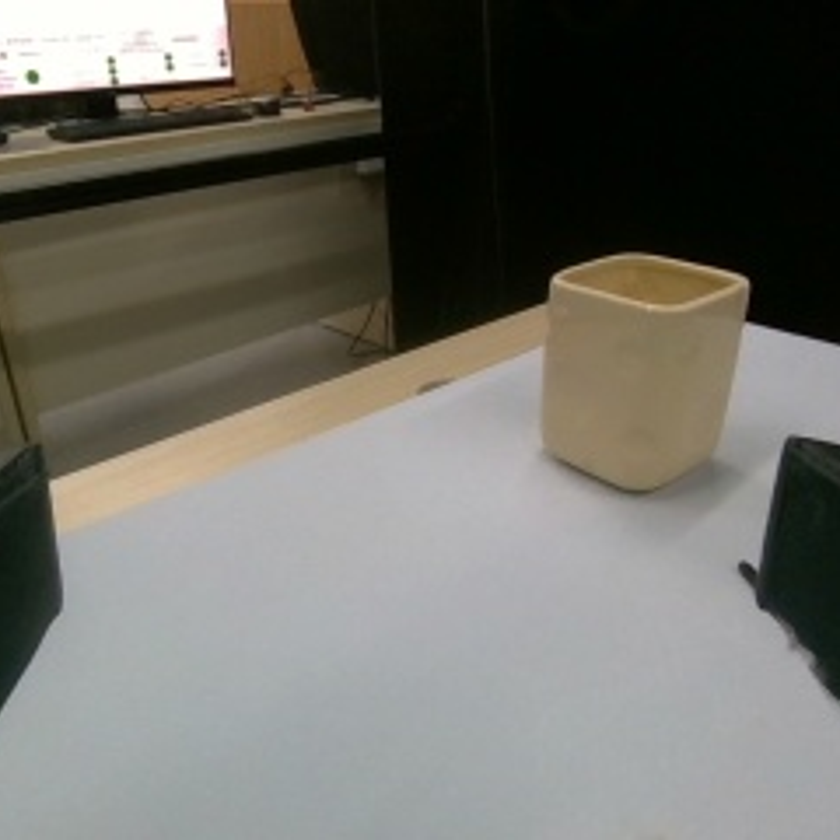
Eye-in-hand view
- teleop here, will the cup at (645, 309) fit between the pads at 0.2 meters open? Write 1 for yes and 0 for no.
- 1
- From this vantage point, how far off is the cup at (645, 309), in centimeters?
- approximately 36.8 centimeters
